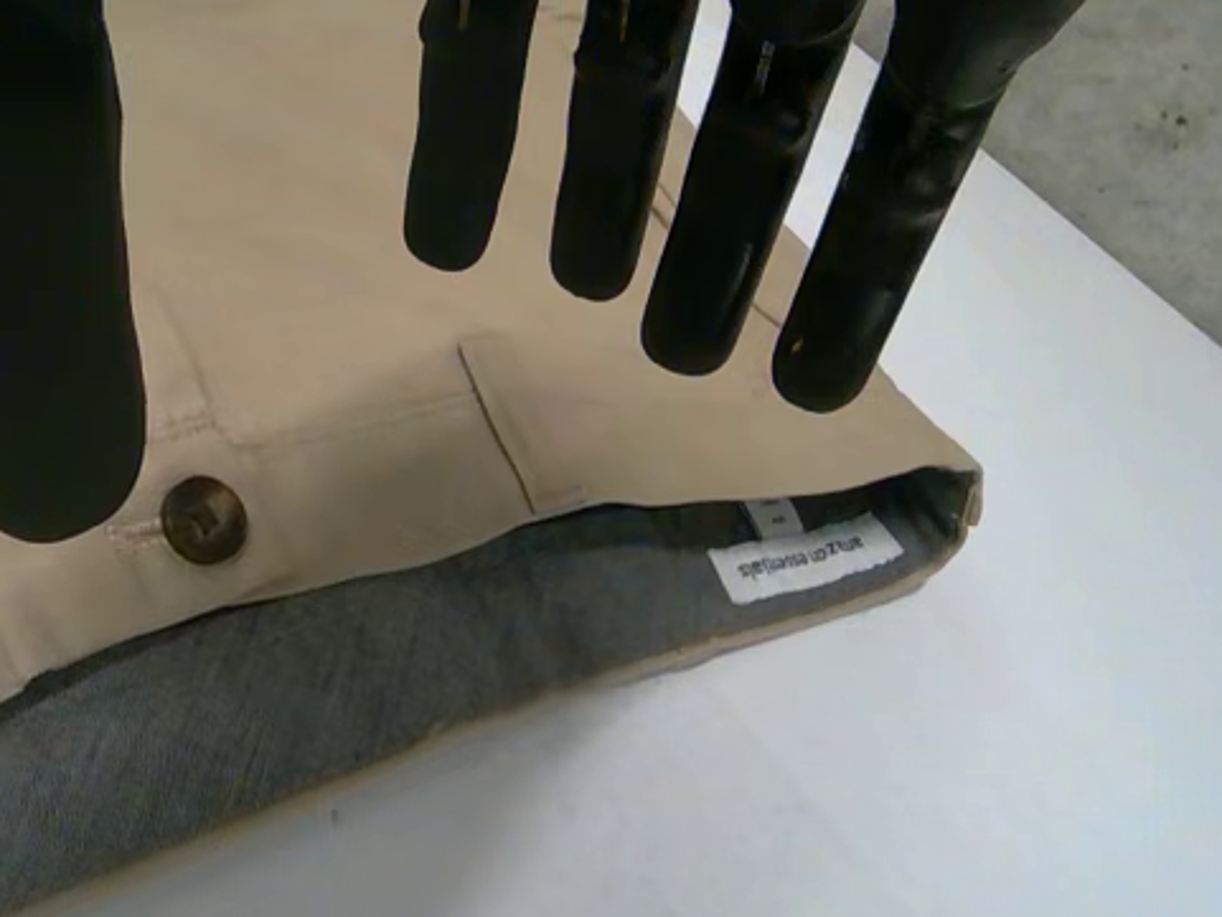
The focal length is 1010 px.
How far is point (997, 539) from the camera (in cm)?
34.4
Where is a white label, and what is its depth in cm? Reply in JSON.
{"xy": [814, 557], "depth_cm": 28.1}
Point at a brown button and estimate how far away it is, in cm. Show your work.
Location: (201, 519)
Edge pixels: (171, 488), (236, 553)
Apparent size = √((236 − 171)² + (553 − 488)²) = 92 px
Real size ≈ 1.8 cm
Distance from the camera = focal length × real size ÷ apparent size = 1010 × 1.8 ÷ 92 = 19.8 cm
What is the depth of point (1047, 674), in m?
0.306
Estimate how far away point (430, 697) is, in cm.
20.2
